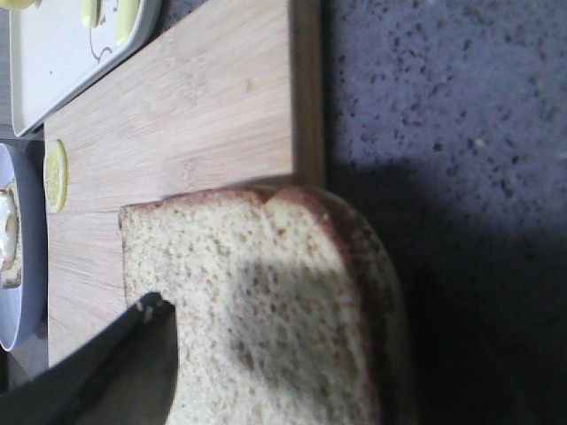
How far would the fingers have to move in a straight line to touch the plate located at 22,303?
a: 148.4 cm b: 20.4 cm c: 76.6 cm d: 39.5 cm
=> d
How far should you strafe to line up with the brown-crusted bread slice located at 267,282 in centimeters?
=> left by 0.7 cm
In the wrist camera, up or down from the end effector centerline, how far is the brown-crusted bread slice located at 267,282 in centimeters?
=> up by 0.3 cm
